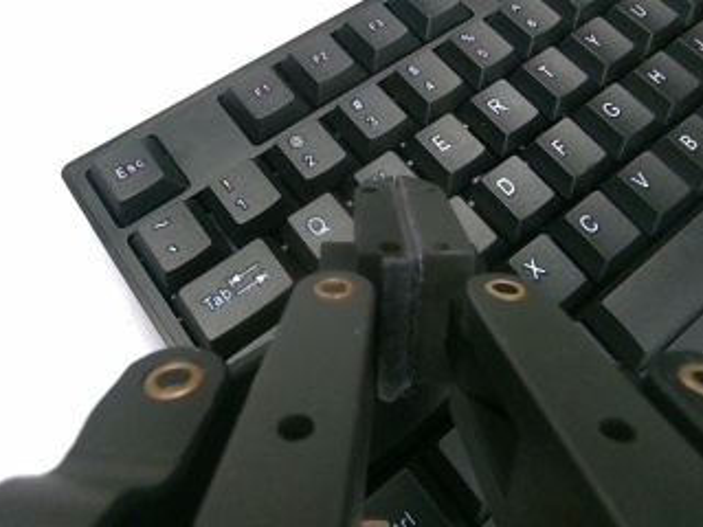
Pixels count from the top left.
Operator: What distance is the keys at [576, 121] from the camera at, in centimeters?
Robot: 12.3 centimeters from the camera.
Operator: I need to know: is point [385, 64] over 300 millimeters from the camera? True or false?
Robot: False
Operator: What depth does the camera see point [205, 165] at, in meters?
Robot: About 0.118 meters.
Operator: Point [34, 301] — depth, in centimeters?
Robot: I'd estimate 12.4 centimeters.
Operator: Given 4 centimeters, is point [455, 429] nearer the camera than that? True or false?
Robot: False
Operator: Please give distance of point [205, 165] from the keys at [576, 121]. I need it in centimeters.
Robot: Roughly 9.6 centimeters.
